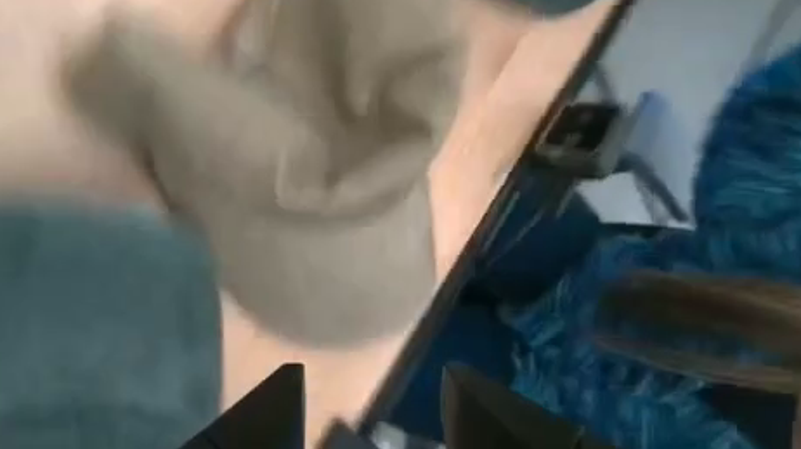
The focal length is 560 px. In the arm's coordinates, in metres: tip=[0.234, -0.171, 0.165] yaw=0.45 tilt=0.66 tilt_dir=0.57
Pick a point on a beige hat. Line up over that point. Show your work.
Beige hat: at (285, 169)
Going straight down, the gripper lands at: (100, 253)
Offset right in the picture ≈ 0.064 m
Offset up in the picture ≈ 0.036 m
Picture right, in the arm's axes = (cos(yaw), sin(yaw)) = (cos(0.45), sin(0.45)) = (0.900, 0.435)
Picture up, in the arm's axes = (-sin(yaw), cos(yaw)) = (-0.435, 0.900)
Move = offset right × picture right + offset up × picture up = 0.064 × (0.900, 0.435) + 0.036 × (-0.435, 0.900) = (0.042, 0.060) m
Goal = tip + move = (0.234, -0.171) + (0.042, 0.060) = (0.276, -0.111) m
Length of the move = √(0.042² + 0.060²) = 0.073 m
Lined up before the move (within 0.02 m)? 0.073 ≥ 0.02, so no
